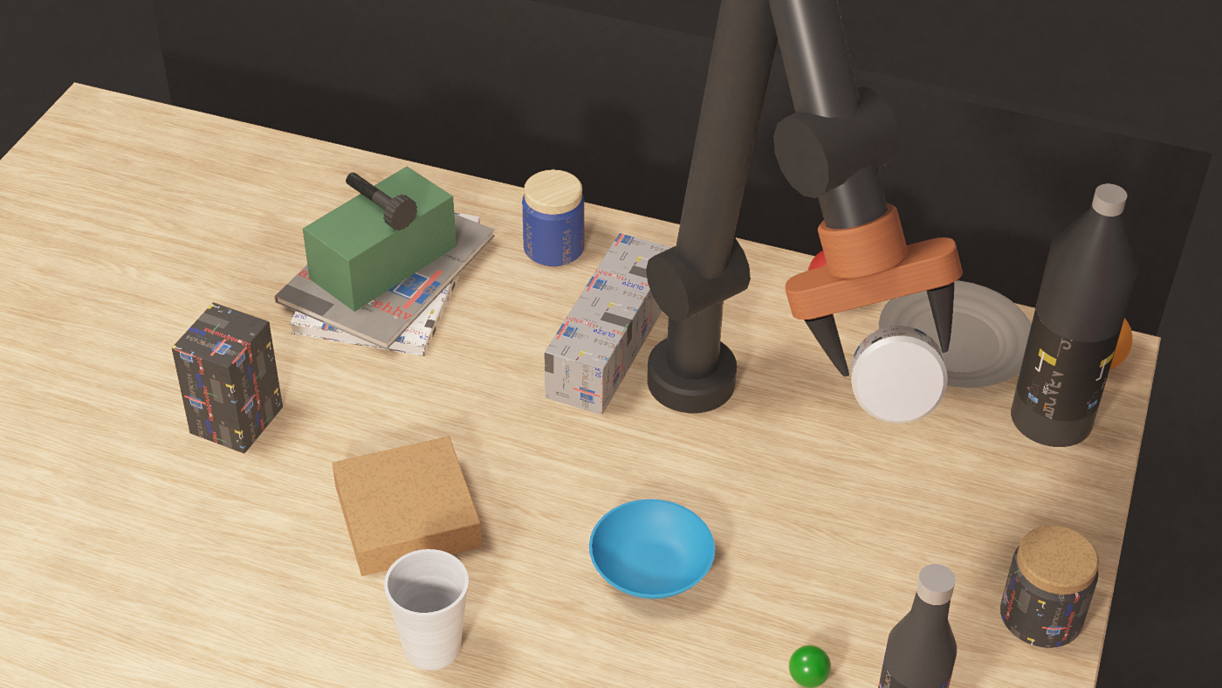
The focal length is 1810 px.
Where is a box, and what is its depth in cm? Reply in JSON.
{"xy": [228, 377], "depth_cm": 182.5}
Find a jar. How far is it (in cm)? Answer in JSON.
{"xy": [553, 218], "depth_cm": 206.6}
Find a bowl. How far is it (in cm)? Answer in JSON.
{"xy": [651, 548], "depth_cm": 181.4}
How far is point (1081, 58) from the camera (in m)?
3.867
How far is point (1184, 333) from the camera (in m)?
3.259
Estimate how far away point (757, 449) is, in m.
1.919
